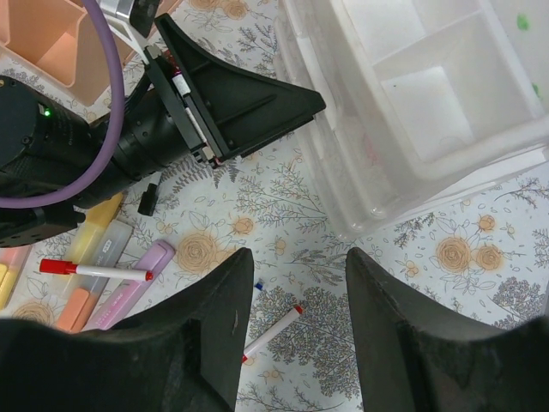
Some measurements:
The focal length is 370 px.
So how far away from us is the spot at pixel (407, 244) in this picture? Give it in cm. Round it. Approx. 40 cm.
Which of the spot at pixel (207, 323) or the spot at pixel (257, 359) is the shorter distance from the camera? The spot at pixel (207, 323).
Find the depth of the spot at pixel (404, 233). Give it in cm. Round it. Approx. 40 cm.
Tell me which of the spot at pixel (45, 110) and the spot at pixel (284, 150) sits nearer to the lens. The spot at pixel (45, 110).
What's the depth to the spot at pixel (273, 136)? Give it in cm. Round it. Approx. 26 cm.
